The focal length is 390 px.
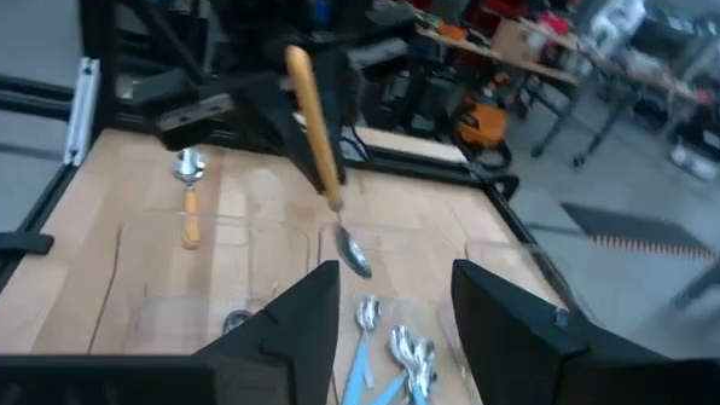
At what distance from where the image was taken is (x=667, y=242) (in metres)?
2.958

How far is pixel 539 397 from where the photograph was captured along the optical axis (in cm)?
6.4

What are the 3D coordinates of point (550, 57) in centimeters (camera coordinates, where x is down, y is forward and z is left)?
(-122.3, 330.1, -160.4)

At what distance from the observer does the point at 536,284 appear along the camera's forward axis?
0.626m

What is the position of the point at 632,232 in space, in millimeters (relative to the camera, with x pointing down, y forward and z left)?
(226, 2906, -2035)

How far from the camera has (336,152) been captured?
0.224m

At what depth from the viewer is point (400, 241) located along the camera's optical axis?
60.6 cm

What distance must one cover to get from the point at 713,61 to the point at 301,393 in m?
5.900

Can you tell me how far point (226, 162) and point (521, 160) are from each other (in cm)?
314.6

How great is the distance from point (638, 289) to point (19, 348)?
9.346 feet

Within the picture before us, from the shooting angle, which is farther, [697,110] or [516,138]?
[697,110]

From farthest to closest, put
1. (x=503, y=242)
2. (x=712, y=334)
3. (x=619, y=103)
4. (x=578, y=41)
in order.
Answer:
(x=619, y=103)
(x=578, y=41)
(x=712, y=334)
(x=503, y=242)

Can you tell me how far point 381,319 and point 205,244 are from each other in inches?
9.18

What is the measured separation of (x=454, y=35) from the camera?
2843 mm

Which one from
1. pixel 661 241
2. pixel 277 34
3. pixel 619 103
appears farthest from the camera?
pixel 619 103

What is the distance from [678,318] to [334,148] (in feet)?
9.247

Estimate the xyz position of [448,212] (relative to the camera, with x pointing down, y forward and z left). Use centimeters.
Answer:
(1.8, 72.0, -16.3)

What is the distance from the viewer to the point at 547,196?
9.672 ft

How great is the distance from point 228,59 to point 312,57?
4.9 centimetres

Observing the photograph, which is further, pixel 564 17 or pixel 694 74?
pixel 694 74

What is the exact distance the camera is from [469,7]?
3.550 meters

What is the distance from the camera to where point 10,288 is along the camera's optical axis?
0.363 metres

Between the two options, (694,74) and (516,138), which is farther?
(694,74)
